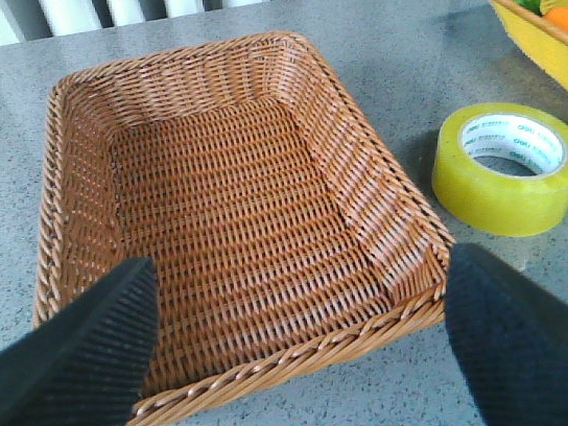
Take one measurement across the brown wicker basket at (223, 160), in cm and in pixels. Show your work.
Physical size: about 23.9 cm
Edge pixels: (38, 277), (389, 153)
Apparent size = sqrt((389 - 38)^2 + (277 - 153)^2) = 372 px
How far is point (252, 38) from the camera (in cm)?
50.9
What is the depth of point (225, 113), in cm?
50.3
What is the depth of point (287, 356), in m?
0.26
